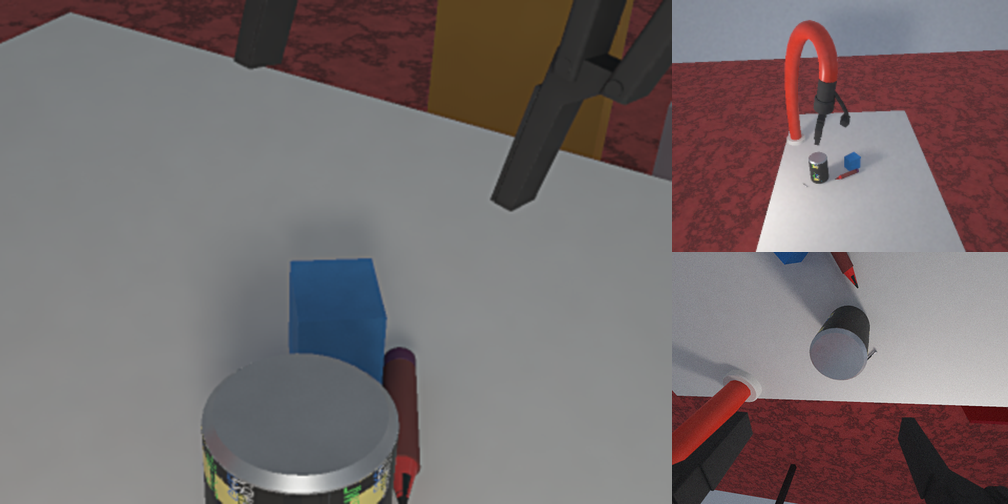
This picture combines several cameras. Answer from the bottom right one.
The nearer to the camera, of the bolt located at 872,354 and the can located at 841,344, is the can.
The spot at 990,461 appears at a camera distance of 189.9 centimetres.
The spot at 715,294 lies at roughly 30.4 centimetres from the camera.
